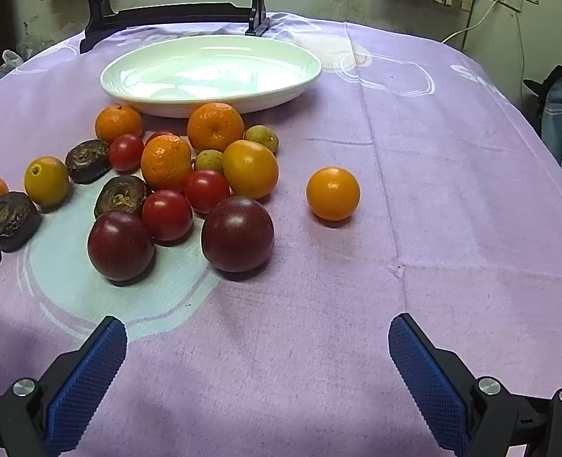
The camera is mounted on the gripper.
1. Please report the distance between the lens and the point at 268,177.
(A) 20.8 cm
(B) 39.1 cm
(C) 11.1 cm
A
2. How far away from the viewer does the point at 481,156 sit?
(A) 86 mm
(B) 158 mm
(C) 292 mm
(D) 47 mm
C
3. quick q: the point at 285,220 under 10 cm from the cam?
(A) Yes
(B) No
B
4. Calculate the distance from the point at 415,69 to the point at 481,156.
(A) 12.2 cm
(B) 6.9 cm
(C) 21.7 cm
C
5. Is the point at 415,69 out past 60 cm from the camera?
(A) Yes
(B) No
B
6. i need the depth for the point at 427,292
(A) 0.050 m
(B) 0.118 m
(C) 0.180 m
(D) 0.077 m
C
